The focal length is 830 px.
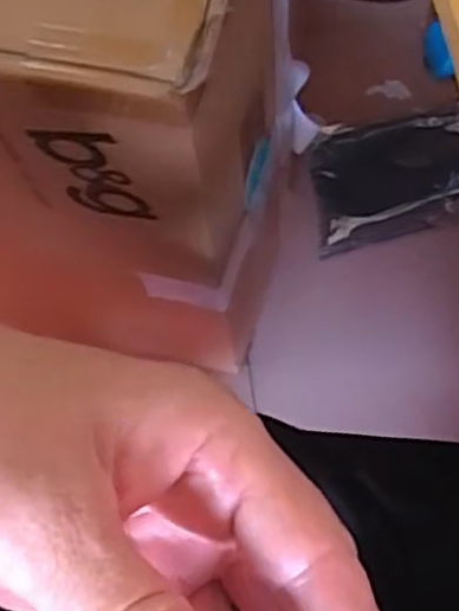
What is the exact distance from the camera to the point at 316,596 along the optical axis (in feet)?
0.51

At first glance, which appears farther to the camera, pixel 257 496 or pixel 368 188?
pixel 368 188

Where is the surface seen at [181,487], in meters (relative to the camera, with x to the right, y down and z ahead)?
(-0.009, 0.037, 0.167)

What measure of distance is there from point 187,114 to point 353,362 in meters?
0.48

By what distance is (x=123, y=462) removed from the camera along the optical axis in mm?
160

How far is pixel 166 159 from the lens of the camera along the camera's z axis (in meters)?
0.38

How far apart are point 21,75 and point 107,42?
0.04 m

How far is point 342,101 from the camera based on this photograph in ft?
2.84

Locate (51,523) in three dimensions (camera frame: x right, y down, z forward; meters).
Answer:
(-0.030, 0.037, 0.140)

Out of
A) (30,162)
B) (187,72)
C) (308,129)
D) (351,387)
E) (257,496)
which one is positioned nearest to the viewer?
(257,496)

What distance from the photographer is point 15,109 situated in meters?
0.37

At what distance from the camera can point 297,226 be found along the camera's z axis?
788 millimetres

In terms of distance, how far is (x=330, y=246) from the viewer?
2.590 feet

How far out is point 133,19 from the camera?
35.4cm

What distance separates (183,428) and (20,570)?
0.132ft

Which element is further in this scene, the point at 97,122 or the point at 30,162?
the point at 30,162

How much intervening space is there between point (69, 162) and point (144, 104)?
0.267 feet

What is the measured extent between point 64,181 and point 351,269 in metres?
0.42

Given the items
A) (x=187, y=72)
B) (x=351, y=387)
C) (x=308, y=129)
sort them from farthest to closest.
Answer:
(x=351, y=387) → (x=308, y=129) → (x=187, y=72)

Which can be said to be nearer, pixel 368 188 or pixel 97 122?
pixel 97 122

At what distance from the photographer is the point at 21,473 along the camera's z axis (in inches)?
5.56

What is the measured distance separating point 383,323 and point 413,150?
17.4 centimetres

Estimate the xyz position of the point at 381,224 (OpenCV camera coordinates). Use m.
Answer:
(0.147, -0.078, 0.792)
